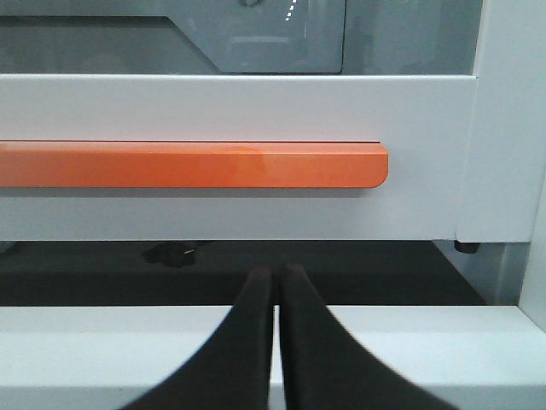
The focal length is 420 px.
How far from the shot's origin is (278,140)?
250 millimetres

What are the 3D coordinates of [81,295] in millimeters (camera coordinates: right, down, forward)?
(-149, 82, 332)

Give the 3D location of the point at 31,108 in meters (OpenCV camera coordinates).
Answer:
(-0.138, -0.047, 0.244)

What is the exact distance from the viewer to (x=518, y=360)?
0.240 m

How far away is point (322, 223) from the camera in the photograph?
26.4cm

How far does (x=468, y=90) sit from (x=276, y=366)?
0.187 meters

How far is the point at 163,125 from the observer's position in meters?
0.247

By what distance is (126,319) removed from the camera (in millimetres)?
271

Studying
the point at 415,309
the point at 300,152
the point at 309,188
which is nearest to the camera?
the point at 300,152

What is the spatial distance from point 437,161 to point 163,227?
17.1 centimetres

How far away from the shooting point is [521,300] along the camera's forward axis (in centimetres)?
28.4

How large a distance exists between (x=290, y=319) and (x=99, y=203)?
20.7cm

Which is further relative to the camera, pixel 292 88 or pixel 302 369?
pixel 292 88

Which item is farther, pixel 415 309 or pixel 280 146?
pixel 415 309

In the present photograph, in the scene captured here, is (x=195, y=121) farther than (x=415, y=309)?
No

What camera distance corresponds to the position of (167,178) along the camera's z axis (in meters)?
0.234

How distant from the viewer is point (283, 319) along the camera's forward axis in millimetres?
88

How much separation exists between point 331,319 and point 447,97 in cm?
19.5

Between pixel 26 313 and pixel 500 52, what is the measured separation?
0.327 metres

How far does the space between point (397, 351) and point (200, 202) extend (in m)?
0.146

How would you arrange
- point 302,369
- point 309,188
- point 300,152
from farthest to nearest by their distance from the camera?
point 309,188 > point 300,152 > point 302,369

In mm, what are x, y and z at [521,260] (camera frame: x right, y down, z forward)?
(165, 46, 282)

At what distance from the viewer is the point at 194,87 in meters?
0.240
